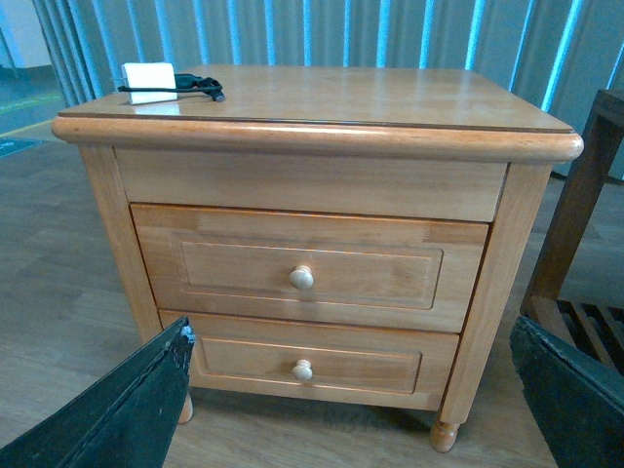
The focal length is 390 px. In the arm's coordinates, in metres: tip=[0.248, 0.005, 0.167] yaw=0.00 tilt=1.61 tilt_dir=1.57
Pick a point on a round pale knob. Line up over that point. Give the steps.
Round pale knob: at (300, 278)
Spot straight below the gripper: below the image
Gap right in the image ≈ -0.023 m
Gap up in the image ≈ 0.266 m
Image right, in the arm's axes = (cos(yaw), sin(yaw)) = (cos(0.00), sin(0.00)) = (1.000, 0.000)
Image up, in the arm's axes = (-sin(yaw), cos(yaw)) = (0.000, 1.000)
Move = gap right × image right + gap up × image up = -0.023 × (1.000, 0.000) + 0.266 × (0.000, 1.000) = (-0.023, 0.266) m
Target = tip + move = (0.248, 0.005) + (-0.023, 0.266) = (0.225, 0.271) m
Distance to move = √((-0.023)² + 0.266²) = 0.267 m
Lined up before moving (within 0.02 m)? 0.267 ≥ 0.02, so no
